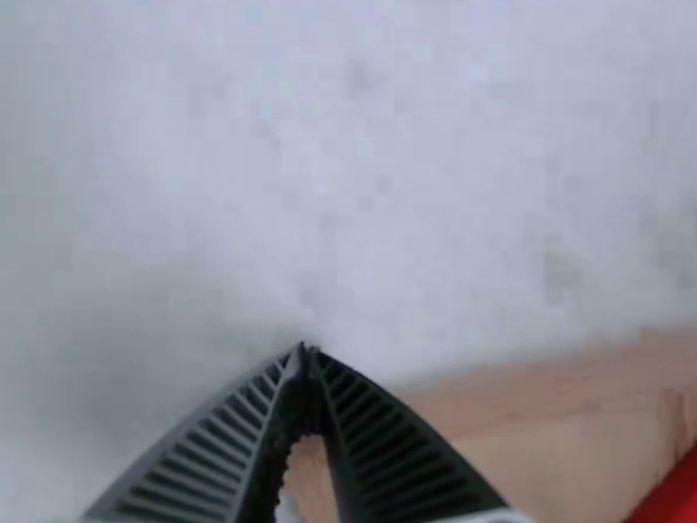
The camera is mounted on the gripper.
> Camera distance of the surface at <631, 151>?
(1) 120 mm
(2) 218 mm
(1) 120 mm
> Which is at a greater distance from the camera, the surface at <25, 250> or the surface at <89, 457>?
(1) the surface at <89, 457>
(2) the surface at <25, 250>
(1) the surface at <89, 457>
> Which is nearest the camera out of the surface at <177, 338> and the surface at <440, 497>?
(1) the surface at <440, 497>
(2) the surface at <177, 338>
(1) the surface at <440, 497>
